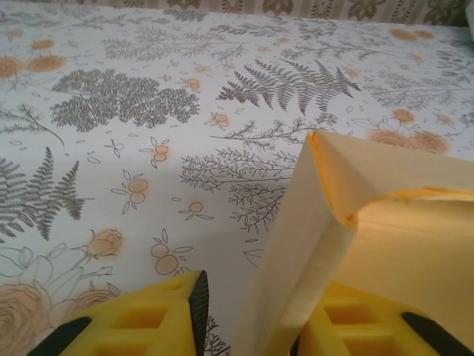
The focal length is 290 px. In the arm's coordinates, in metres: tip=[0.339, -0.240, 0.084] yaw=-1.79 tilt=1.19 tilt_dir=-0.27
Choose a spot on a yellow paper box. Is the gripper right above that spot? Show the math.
Yellow paper box: pixel (400, 237)
Going straight down, the gripper lands at: (226, 337)
Error right in the picture ≈ 0.057 m
Error up in the picture ≈ 0.018 m
Picture right, in the arm's axes = (cos(yaw), sin(yaw)) = (cos(-1.79), sin(-1.79)) = (-0.217, -0.976)
Picture up, in the arm's axes = (-sin(yaw), cos(yaw)) = (0.976, -0.217)
Move = error right * picture right + error up * picture up = 0.057 * (-0.217, -0.976) + 0.018 * (0.976, -0.217) = (0.005, -0.060) m
New position = tip + move = (0.339, -0.240) + (0.005, -0.060) = (0.344, -0.300) m
Length of the move = sqrt(0.005^2 + (-0.060)^2) = 0.060 m
Lined up (within 0.02 m)? 0.060 >= 0.02, so no
